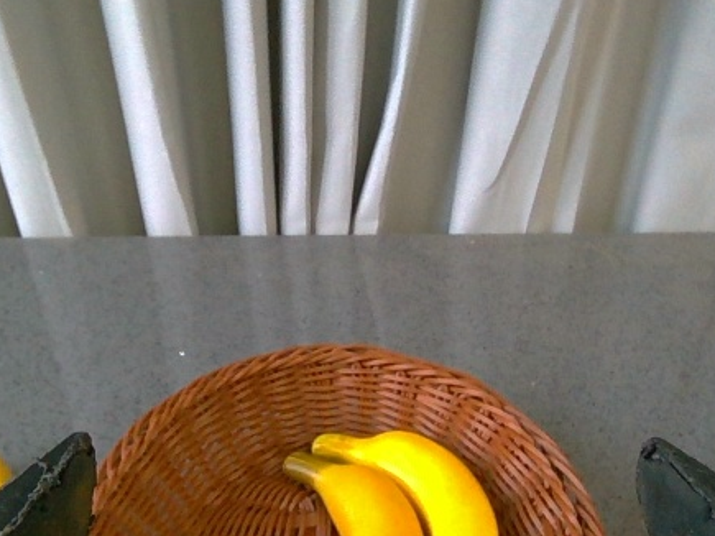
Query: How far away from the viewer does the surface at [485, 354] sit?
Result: 19.9 in
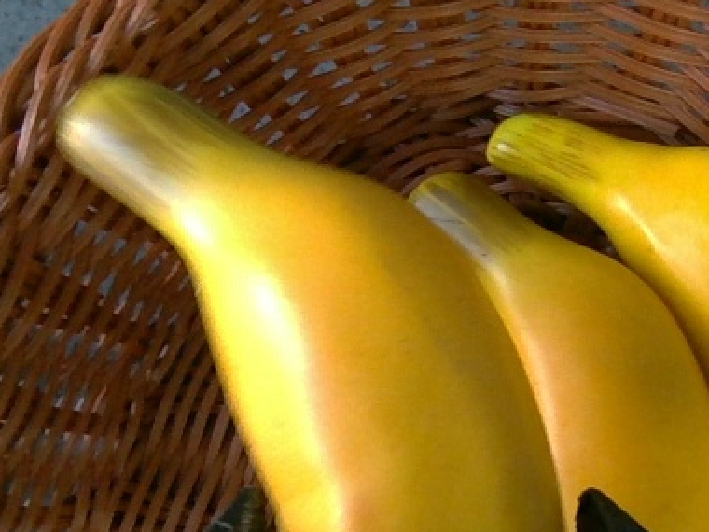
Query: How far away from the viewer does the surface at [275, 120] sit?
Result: 6.9 in
